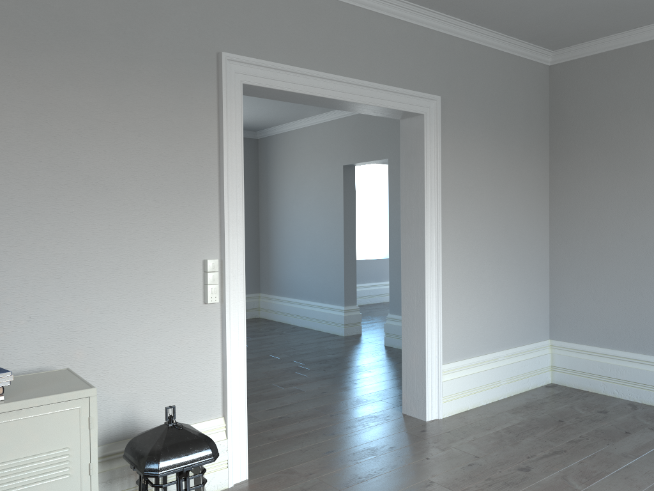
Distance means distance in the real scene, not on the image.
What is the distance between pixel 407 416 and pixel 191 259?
202 cm

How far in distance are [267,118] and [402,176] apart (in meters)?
3.79

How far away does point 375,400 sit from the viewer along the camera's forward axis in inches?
170

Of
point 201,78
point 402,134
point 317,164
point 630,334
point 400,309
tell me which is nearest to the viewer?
point 201,78

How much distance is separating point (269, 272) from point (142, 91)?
18.9ft

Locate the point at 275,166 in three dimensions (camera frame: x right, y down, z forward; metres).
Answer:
(-0.73, -1.07, 8.06)

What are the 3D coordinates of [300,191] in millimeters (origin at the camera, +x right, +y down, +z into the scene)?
(-355, -674, 7595)

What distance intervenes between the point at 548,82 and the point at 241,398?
362cm

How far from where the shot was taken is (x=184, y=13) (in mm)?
2746

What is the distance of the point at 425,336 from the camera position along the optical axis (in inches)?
151

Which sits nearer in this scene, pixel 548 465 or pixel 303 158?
pixel 548 465

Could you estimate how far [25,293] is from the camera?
2336 millimetres

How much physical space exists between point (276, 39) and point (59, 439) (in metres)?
2.20

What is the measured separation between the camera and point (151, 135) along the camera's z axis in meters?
2.65

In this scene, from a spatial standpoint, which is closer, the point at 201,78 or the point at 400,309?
the point at 201,78

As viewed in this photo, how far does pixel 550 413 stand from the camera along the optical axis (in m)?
3.97

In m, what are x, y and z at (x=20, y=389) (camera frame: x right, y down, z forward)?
(-1.08, 0.52, 2.00)

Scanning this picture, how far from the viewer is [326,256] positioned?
7.19 meters

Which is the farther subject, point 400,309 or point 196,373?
point 400,309

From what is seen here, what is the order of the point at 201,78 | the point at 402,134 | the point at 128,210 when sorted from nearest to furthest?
the point at 128,210
the point at 201,78
the point at 402,134

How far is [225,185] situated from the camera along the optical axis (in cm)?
285

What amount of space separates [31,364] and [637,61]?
438 cm

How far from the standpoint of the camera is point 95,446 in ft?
6.59
